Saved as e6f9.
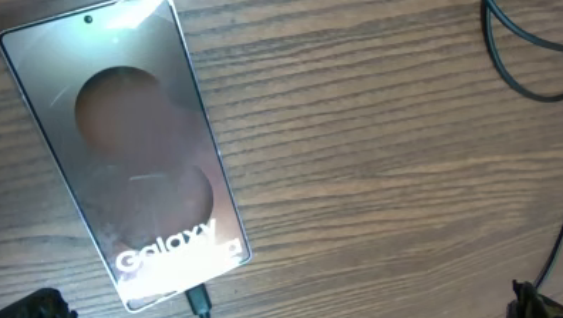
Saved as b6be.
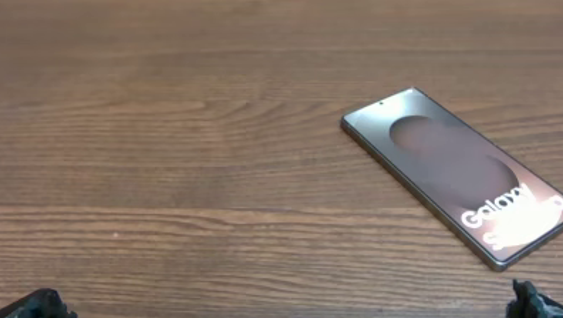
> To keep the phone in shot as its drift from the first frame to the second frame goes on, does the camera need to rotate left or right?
right
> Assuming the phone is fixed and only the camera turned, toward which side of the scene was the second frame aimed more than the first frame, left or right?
left
